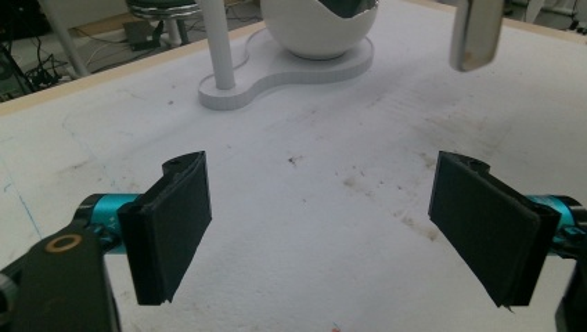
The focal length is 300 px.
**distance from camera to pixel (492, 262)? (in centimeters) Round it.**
~8 centimeters

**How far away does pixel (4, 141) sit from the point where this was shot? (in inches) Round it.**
~11 inches

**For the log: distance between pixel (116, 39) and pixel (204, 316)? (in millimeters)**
~2438 millimeters

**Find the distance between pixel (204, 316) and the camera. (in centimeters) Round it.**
~16 centimeters

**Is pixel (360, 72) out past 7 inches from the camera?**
yes

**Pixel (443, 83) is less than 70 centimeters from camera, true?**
yes

